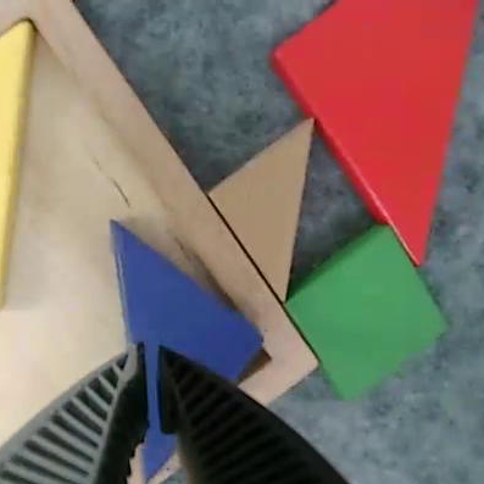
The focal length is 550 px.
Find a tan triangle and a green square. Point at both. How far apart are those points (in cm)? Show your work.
Tan triangle: at (270, 201), depth ≈ 15.0 cm
Green square: at (365, 311), depth ≈ 15.5 cm
Offset in the image plane ≈ 4.1 cm
Depth offset = 15.5 - 15.0 = 0.5 cm
Distance = √(offset in the image plane² + depth offset²) = √(4.1² + 0.5²) = 4.1 cm
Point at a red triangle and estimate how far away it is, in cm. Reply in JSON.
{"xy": [383, 92], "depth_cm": 14.3}
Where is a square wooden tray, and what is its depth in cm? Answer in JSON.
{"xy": [122, 116], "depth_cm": 14.4}
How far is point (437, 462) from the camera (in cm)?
16.8
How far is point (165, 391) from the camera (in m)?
0.118
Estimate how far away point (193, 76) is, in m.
0.144
